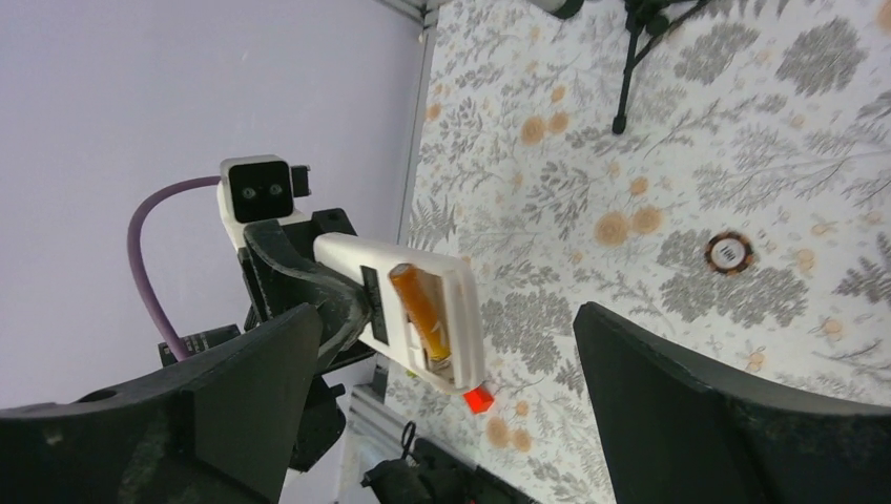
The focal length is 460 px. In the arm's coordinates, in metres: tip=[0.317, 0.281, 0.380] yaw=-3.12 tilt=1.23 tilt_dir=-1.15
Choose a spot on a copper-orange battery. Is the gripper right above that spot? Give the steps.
Copper-orange battery: pixel (418, 307)
Spot straight below the gripper: (763, 326)
Error right in the picture ≈ -0.025 m
Error up in the picture ≈ 0.004 m
Picture right, in the arm's axes = (cos(yaw), sin(yaw)) = (cos(-3.12), sin(-3.12)) = (-1.000, -0.022)
Picture up, in the arm's axes = (-sin(yaw), cos(yaw)) = (0.022, -1.000)
Move = error right * picture right + error up * picture up = -0.025 * (-1.000, -0.022) + 0.004 * (0.022, -1.000) = (0.025, -0.003) m
New position = tip + move = (0.317, 0.281) + (0.025, -0.003) = (0.342, 0.278) m
Length of the move = sqrt(0.025^2 + (-0.003)^2) = 0.025 m
Lined up (within 0.02 m)? 0.025 >= 0.02, so no
